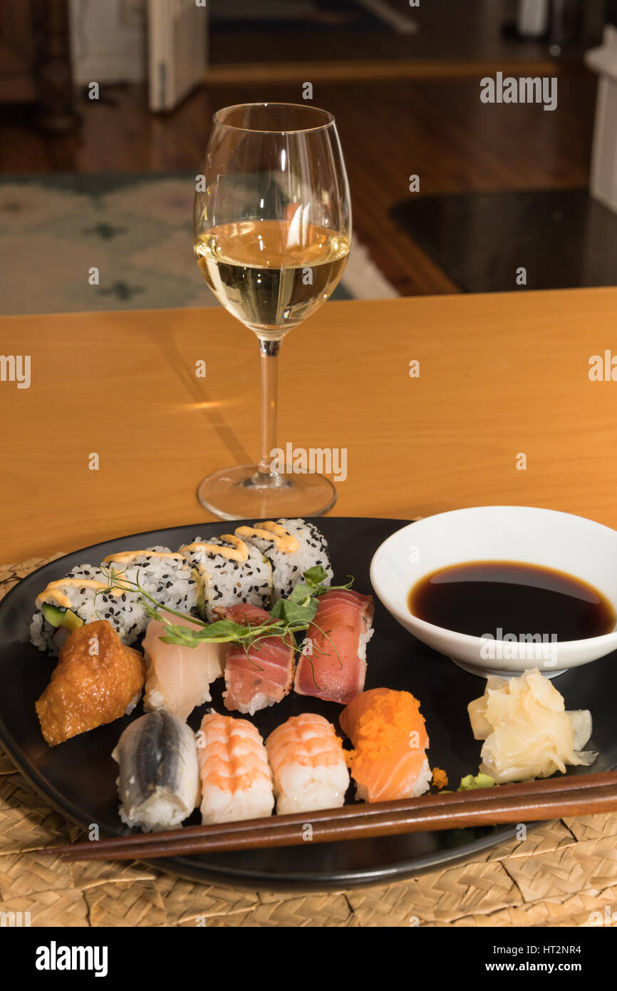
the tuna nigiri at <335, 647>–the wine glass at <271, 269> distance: 7.9 in
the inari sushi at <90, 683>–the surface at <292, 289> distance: 9.5 in
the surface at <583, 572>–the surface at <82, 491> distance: 11.1 in
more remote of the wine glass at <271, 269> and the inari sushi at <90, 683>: The wine glass
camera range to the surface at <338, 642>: 27.4 in
